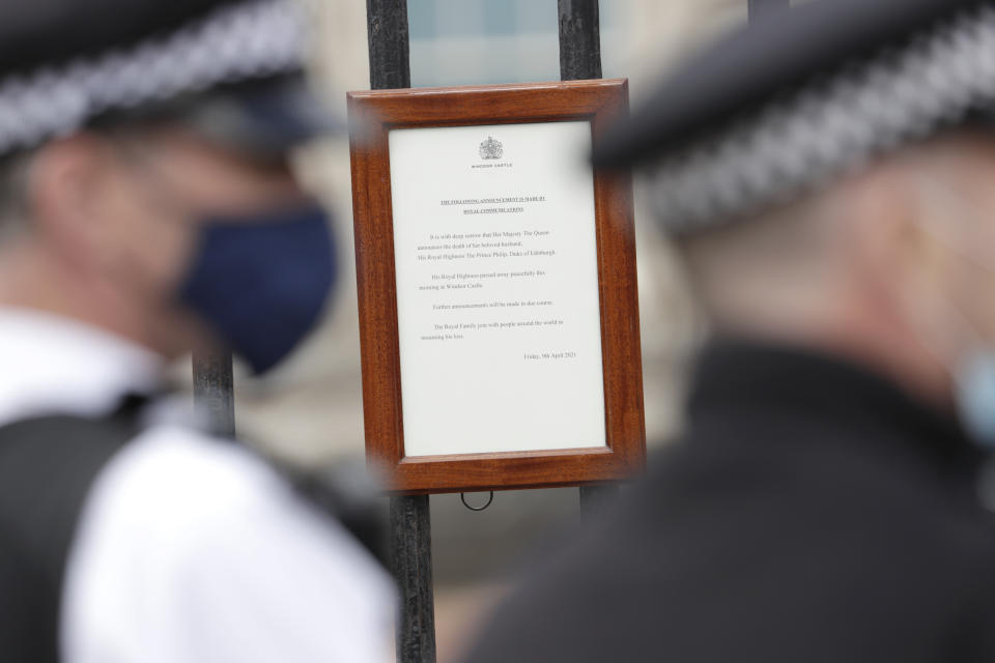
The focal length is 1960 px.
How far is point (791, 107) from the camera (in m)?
1.142
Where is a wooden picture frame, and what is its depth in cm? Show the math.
Pixel: (386, 304)
Opposite edges: (463, 89), (522, 487)
Span in the image = sqrt((522 - 463)**2 + (487 - 89)**2) = 402 px
Real span ~ 39.5 cm
Depth = focal length * real span / span in the image = 1960 * 39.5 / 402 = 192.6 cm
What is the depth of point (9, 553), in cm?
113.3
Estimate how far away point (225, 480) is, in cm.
115.9
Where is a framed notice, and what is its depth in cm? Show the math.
Pixel: (494, 288)
Opposite edges: (476, 89), (516, 487)
Span in the image = sqrt((516 - 476)**2 + (487 - 89)**2) = 400 px
Real span ~ 39.4 cm
Depth = focal length * real span / span in the image = 1960 * 39.4 / 400 = 193.1 cm
